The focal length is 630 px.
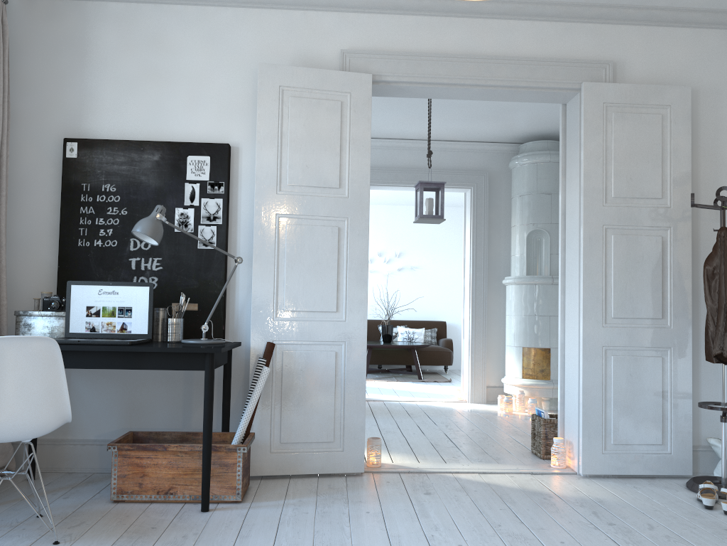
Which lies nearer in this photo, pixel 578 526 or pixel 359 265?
pixel 578 526

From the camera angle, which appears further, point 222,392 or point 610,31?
point 610,31

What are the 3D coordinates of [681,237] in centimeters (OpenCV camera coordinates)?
(191, -28, 377)

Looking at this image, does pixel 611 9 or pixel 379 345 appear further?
pixel 379 345

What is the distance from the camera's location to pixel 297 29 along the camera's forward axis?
3.79m

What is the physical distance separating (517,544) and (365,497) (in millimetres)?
875

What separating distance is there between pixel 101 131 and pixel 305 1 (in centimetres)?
142

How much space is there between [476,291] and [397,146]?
5.85ft

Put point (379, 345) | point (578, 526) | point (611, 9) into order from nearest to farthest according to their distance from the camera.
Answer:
point (578, 526) < point (611, 9) < point (379, 345)

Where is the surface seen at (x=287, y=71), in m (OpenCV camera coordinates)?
(-0.44, -1.22, 3.62)

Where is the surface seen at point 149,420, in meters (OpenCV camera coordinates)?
(-1.24, 0.78, 3.64)

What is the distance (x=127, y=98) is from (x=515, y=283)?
4.12m

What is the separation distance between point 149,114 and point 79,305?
1.22m

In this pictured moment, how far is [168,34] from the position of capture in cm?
375

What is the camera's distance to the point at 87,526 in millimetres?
2693

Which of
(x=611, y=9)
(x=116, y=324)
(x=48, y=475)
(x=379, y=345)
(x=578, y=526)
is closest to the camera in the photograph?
(x=578, y=526)

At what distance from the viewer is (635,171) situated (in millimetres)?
3771

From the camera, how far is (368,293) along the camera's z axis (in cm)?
1076

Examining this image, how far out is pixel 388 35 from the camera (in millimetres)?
3816

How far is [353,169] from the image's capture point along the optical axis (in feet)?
12.1

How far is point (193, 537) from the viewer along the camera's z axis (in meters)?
2.59

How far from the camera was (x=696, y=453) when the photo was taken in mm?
3781

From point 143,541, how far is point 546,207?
502 centimetres
